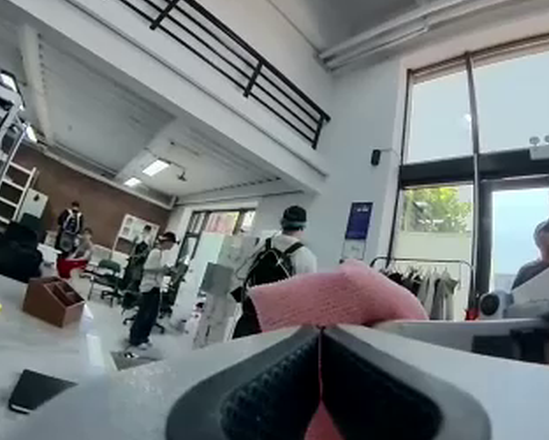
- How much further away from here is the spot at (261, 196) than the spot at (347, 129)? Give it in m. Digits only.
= 0.92
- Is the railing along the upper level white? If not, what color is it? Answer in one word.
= Black
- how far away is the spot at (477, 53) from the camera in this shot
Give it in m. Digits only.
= 2.65
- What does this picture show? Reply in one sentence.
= A gripper is near a pink cloth in a bright, high-ceilinged room with large windows, an upper level with a railing, a rack of clothes and several people in the background.
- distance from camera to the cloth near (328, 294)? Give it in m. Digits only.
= 0.14
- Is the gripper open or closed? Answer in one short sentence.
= The gripper looks closed, with its two dark fingers meeting in the middle.
